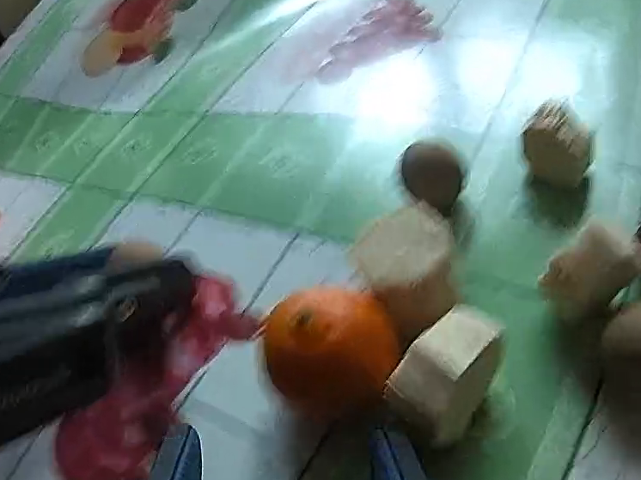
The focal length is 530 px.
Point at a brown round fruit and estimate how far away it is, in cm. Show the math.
Position in the image: (432, 167)
Endpoints: (402, 153), (462, 189)
Size in pixels = sqrt((462 - 402)^2 + (189 - 153)^2) = 70 px
Real size: about 2.2 cm
Depth = focal length * real size / size in pixels = 530 * 2.2 / 70 = 16.7 cm
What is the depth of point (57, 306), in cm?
11.8
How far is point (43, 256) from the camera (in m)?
0.244
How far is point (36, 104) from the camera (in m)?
0.344
